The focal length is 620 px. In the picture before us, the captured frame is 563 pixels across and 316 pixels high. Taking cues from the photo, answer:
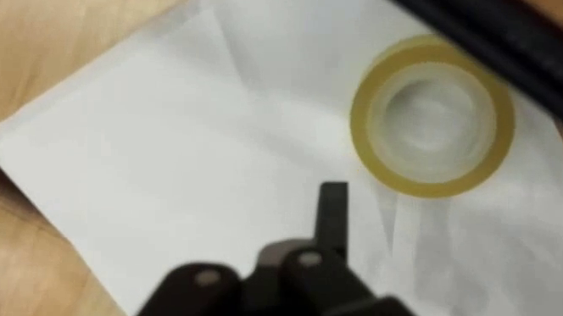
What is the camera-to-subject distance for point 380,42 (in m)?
0.180

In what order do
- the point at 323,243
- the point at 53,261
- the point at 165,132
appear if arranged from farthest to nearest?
the point at 53,261 → the point at 165,132 → the point at 323,243

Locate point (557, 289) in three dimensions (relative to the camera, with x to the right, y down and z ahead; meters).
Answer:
(0.091, 0.044, 0.196)

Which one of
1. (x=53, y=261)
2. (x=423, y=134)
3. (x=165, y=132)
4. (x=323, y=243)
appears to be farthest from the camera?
(x=53, y=261)

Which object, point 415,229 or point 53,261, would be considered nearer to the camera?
point 415,229

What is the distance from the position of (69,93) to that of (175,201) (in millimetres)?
48

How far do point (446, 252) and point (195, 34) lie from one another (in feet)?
0.348

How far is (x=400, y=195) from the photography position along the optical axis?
0.647 ft

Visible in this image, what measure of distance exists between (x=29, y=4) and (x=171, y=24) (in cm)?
4.6

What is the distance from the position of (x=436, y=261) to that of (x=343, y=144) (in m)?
0.051

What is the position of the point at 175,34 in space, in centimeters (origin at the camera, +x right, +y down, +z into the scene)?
(-3.2, -3.8, 19.5)

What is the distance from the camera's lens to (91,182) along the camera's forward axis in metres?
0.221

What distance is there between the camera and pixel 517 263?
0.196 metres

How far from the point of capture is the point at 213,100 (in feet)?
0.656

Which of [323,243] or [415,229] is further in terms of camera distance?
[415,229]

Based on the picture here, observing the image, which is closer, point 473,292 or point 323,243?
point 323,243

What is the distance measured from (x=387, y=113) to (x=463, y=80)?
0.025 metres

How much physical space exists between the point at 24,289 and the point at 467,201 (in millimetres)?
169

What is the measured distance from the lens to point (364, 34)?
0.592 feet

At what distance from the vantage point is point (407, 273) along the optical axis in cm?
20.7

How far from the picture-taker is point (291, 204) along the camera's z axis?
208 millimetres

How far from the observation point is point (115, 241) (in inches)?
9.05

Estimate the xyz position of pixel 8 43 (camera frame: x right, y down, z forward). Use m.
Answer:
(-0.086, -0.037, 0.210)
